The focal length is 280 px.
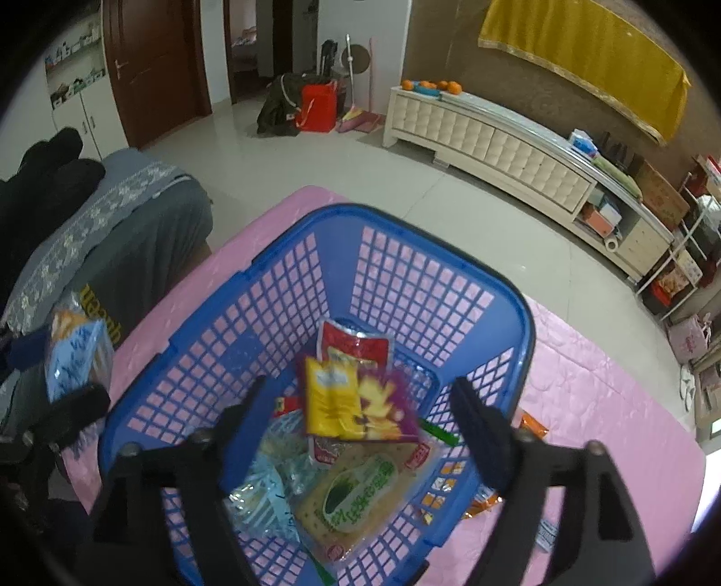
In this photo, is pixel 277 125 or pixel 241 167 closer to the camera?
pixel 241 167

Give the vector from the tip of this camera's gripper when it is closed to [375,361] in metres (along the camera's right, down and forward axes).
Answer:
(0.012, 0.016, 0.133)

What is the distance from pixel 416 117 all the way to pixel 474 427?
150.6 centimetres

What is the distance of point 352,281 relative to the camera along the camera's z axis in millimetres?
252

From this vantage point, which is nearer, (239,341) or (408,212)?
(239,341)

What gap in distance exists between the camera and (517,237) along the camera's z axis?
105.8 cm

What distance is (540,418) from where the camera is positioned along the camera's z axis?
0.240 meters

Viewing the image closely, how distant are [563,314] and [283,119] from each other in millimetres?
1782

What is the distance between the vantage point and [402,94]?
109.1 centimetres

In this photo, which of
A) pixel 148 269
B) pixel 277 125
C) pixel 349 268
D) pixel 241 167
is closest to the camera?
pixel 349 268

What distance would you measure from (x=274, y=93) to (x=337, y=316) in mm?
1638

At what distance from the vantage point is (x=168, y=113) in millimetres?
1529

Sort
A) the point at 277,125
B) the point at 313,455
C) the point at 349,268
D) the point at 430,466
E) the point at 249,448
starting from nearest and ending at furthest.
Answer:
the point at 249,448 → the point at 430,466 → the point at 313,455 → the point at 349,268 → the point at 277,125

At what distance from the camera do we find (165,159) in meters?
1.344

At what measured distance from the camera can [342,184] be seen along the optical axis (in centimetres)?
116.0

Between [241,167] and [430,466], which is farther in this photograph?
[241,167]

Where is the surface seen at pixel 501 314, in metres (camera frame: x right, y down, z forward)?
(0.096, 0.006, 0.174)

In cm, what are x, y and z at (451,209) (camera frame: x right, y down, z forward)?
(39.0, -42.5, 111.3)

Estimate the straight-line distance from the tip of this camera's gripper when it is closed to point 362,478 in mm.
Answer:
81

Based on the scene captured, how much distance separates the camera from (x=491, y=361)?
0.177 m

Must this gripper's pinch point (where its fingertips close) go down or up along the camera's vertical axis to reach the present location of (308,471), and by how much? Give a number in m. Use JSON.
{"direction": "down", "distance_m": 0.082}

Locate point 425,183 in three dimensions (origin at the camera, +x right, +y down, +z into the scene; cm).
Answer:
(30.4, -58.8, 120.8)

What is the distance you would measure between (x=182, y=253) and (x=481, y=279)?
0.593 meters

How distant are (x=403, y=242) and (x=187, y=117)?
9.361 feet

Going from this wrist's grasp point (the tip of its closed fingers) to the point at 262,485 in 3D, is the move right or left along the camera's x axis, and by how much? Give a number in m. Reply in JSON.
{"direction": "left", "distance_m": 0.061}

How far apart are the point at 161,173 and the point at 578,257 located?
1654 millimetres

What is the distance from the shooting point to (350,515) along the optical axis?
13.8 cm
